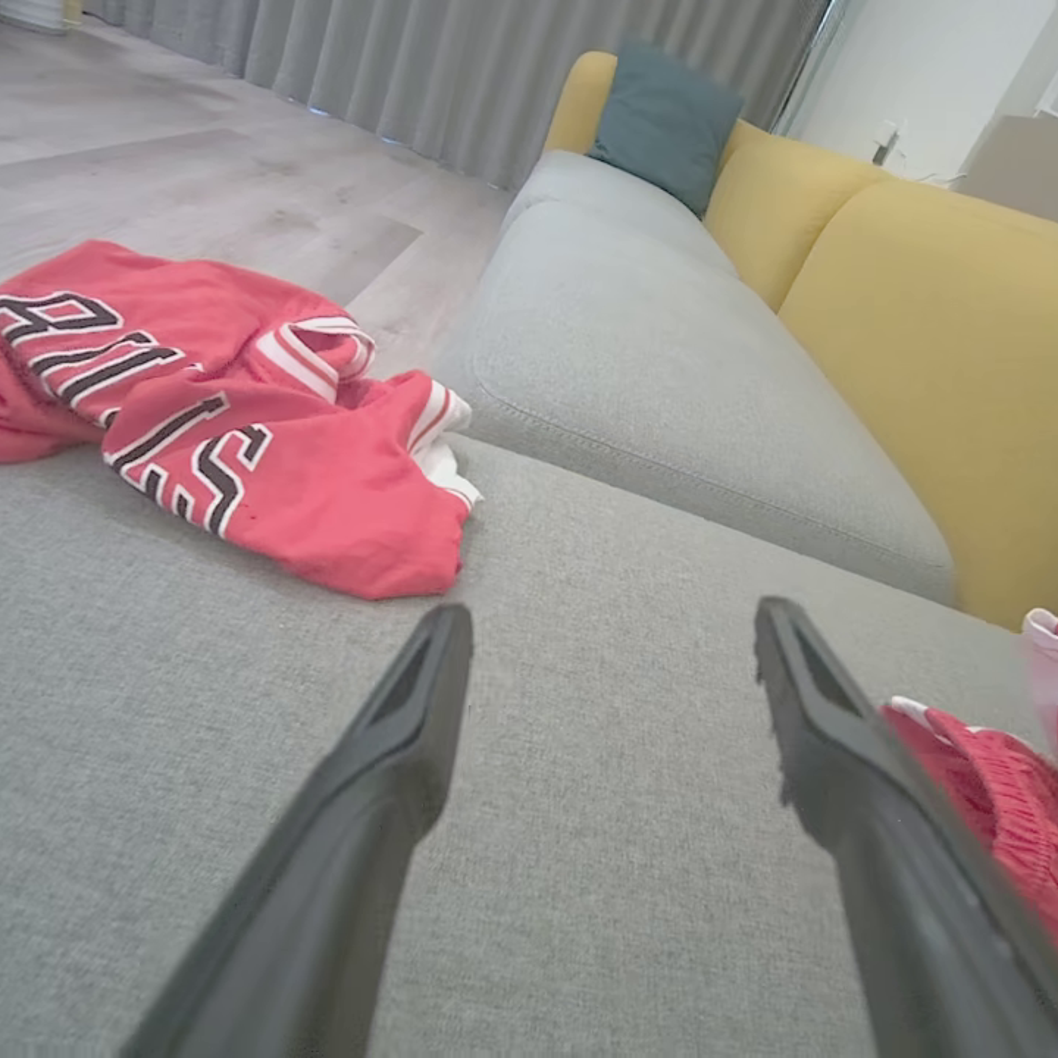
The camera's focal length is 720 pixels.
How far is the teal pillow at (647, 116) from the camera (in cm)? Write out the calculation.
Actual size ≈ 43.7 cm
Endpoints: (608, 94), (718, 156)
Size in pixels = √((718 − 608)² + (156 − 94)²) = 126 px
Depth = focal length × actual size / size in pixels = 720 × 43.7 / 126 = 249.7 cm
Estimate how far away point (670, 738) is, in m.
0.281
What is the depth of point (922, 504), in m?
0.830
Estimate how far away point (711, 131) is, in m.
2.516
